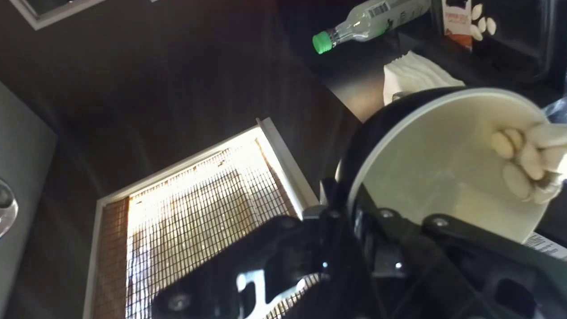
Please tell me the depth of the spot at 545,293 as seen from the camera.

Roughly 3.6 inches from the viewpoint.

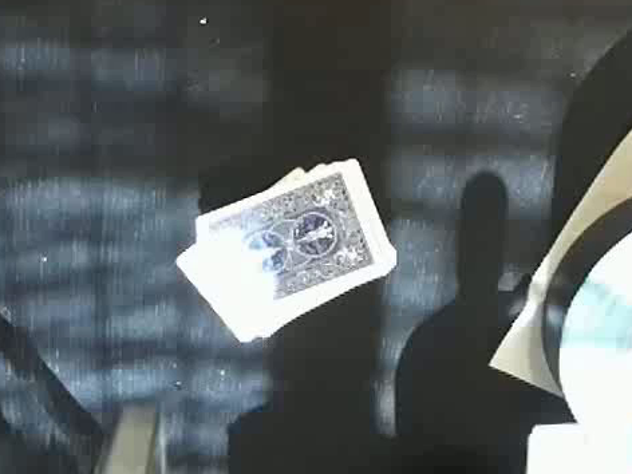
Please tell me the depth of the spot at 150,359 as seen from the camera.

Roughly 22.5 inches from the viewpoint.

